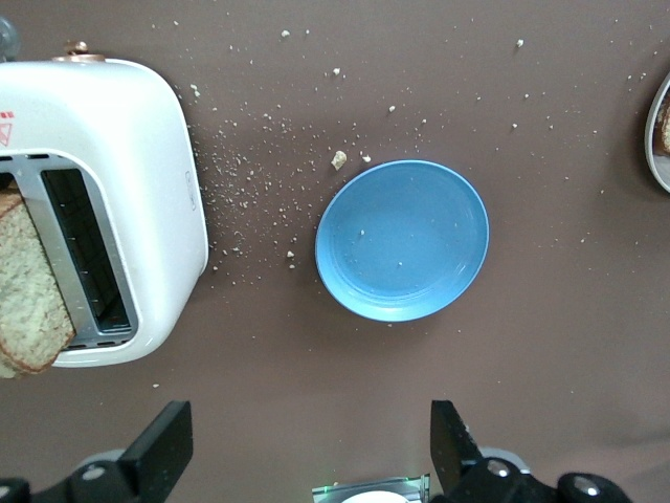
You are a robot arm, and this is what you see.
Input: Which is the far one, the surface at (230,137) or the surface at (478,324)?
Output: The surface at (478,324)
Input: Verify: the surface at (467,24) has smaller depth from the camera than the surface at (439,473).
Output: No
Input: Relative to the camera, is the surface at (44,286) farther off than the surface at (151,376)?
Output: No
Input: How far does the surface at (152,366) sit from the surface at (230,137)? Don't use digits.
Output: Three hundred thirteen millimetres
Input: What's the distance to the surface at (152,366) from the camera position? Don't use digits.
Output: Five hundred twenty-one millimetres
